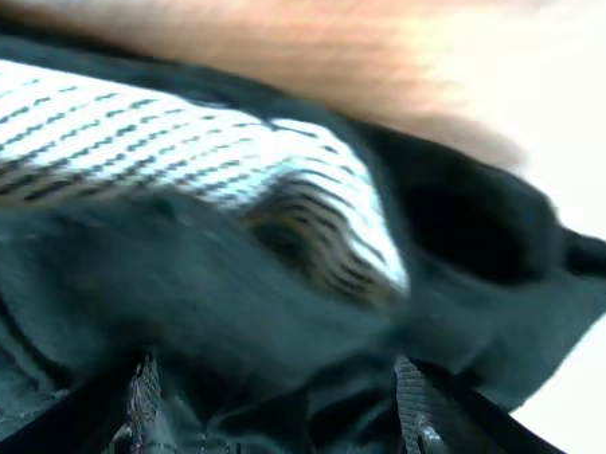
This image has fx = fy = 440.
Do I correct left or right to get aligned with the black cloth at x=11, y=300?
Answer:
left
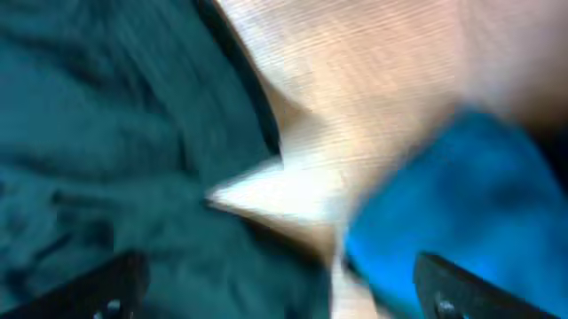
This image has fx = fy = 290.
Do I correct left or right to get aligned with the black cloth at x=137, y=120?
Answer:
left
